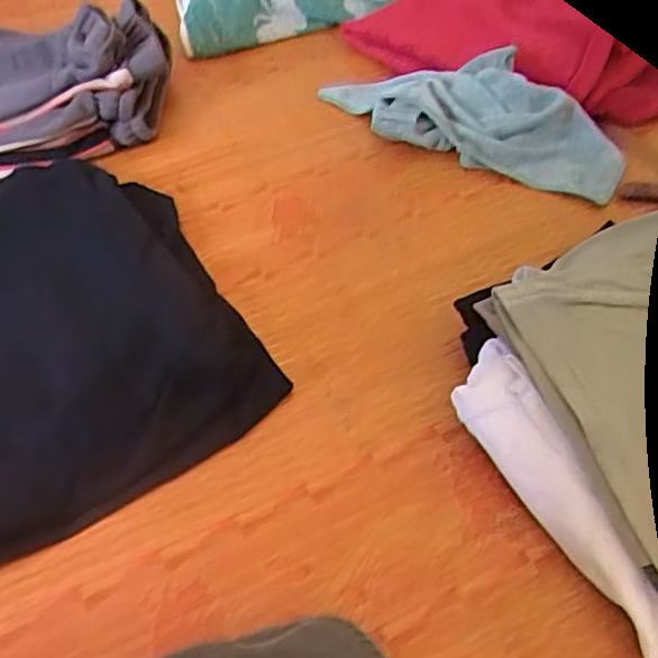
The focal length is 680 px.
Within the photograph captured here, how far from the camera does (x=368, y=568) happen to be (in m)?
0.400

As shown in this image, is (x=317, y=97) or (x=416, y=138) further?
(x=317, y=97)

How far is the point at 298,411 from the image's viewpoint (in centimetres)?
47.8

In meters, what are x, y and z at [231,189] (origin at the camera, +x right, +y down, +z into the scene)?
(-0.090, -0.129, 0.626)

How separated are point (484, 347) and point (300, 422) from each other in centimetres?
13.6

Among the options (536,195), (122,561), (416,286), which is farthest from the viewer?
(536,195)

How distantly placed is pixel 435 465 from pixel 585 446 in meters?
0.100

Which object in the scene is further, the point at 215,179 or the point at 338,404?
the point at 215,179

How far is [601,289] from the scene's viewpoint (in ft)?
1.359

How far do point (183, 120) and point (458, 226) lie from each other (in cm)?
30.4

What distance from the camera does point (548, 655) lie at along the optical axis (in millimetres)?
365

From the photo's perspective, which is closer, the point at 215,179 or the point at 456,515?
the point at 456,515

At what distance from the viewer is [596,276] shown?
42.1cm

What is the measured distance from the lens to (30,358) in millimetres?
489

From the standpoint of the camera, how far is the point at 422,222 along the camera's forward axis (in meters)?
0.580

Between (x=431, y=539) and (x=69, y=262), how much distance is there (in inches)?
13.82

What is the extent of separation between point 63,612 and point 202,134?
1.468 ft

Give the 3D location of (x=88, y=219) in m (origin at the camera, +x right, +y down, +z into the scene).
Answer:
(-0.203, -0.092, 0.573)

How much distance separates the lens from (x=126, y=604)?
0.392 metres

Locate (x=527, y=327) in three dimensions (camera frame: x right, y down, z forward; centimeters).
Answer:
(12.2, -0.1, 41.7)

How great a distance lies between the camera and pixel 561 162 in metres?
0.610

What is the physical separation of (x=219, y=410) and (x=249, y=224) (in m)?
0.190

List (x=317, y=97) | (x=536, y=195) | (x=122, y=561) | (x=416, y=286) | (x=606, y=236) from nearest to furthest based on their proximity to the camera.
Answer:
(x=122, y=561) → (x=606, y=236) → (x=416, y=286) → (x=536, y=195) → (x=317, y=97)
